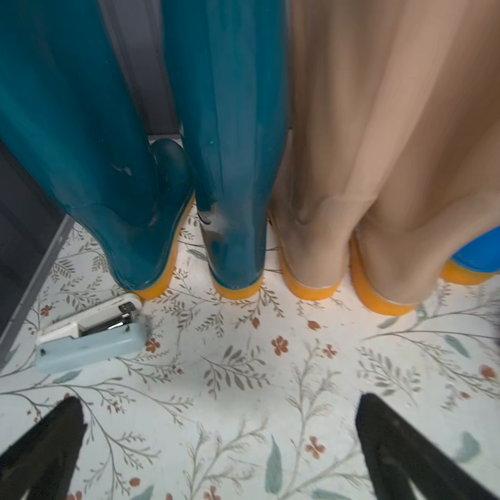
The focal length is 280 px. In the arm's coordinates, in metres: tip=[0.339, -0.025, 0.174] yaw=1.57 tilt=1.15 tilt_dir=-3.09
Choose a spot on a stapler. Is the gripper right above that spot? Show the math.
Stapler: at (88, 336)
Where the gripper would land: (244, 455)
Gap right in the image ≈ -0.140 m
Gap up in the image ≈ 0.087 m
Image right, in the arm's axes = (cos(yaw), sin(yaw)) = (cos(1.57), sin(1.57)) = (0.001, 1.000)
Image up, in the arm's axes = (-sin(yaw), cos(yaw)) = (-1.000, 0.001)
Move = gap right · image right + gap up · image up = -0.140 · (0.001, 1.000) + 0.087 · (-1.000, 0.001) = (-0.087, -0.140) m
New position = tip + move = (0.339, -0.025) + (-0.087, -0.140) = (0.252, -0.165) m
Length of the move = √((-0.087)² + (-0.140)²) = 0.165 m
Lined up (within 0.02 m)? 0.165 ≥ 0.02, so no
